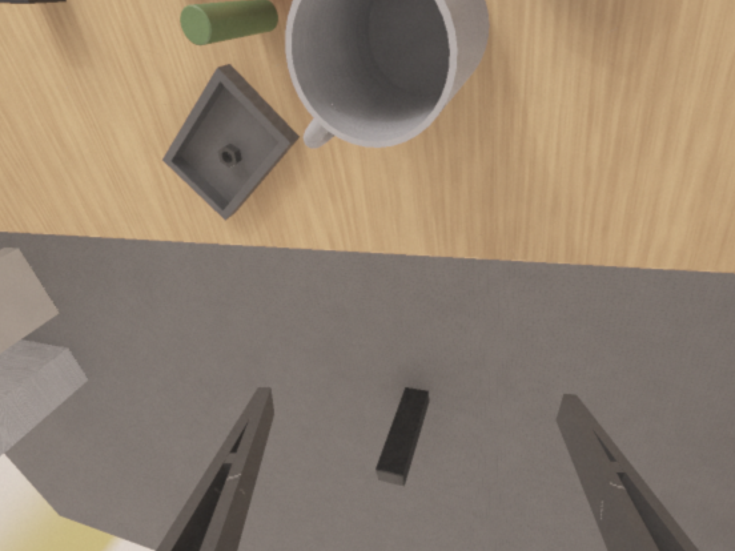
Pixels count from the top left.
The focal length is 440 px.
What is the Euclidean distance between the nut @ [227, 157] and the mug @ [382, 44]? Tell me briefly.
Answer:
Estimated: 16.4cm.
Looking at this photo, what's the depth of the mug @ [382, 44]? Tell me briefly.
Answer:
Approximately 27.9cm.
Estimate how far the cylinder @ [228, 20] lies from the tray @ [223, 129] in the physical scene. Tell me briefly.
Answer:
Best guess: 11.8cm.
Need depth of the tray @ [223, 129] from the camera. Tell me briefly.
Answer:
Somewhere near 35.9cm.
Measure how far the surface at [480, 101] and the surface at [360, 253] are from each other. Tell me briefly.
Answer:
Close to 130.7cm.
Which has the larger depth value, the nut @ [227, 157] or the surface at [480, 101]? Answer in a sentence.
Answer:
That's the nut @ [227, 157].
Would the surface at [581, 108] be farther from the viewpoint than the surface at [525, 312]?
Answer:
no
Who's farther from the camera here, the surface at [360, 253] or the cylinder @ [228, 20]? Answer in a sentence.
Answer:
The surface at [360, 253] is more distant.
